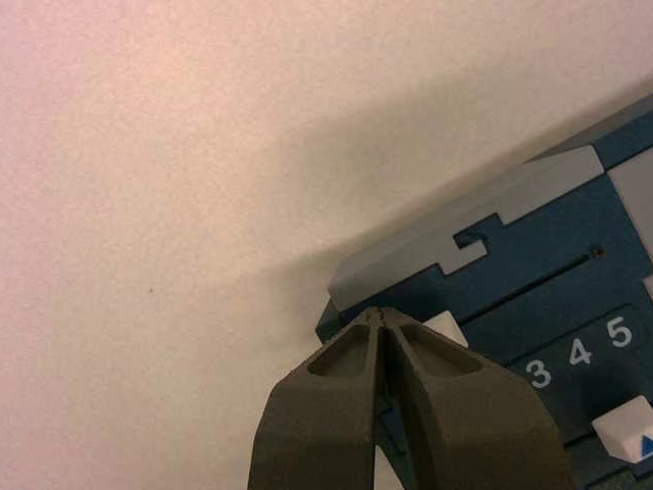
How far does the camera sit from the surface at <421, 376>?
3.6 in.
Tell me the distance from the viewpoint to the twin white knob at <633, 434>.
5.1 in.
Order the surface at <164, 48> and the surface at <634, 390> by distance to the camera: which is closest?
The surface at <634, 390>.
